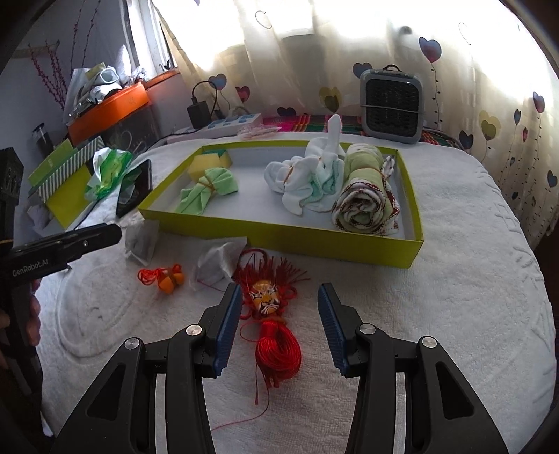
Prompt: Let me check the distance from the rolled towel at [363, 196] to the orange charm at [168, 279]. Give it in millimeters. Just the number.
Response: 171

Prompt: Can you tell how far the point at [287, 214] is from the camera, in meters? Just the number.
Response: 0.206

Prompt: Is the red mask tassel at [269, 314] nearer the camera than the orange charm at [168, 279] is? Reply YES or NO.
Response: YES

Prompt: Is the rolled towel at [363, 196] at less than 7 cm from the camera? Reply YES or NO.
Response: NO

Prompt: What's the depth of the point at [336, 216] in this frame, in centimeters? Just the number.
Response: 16.2

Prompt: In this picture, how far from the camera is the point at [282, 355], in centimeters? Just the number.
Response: 10.5

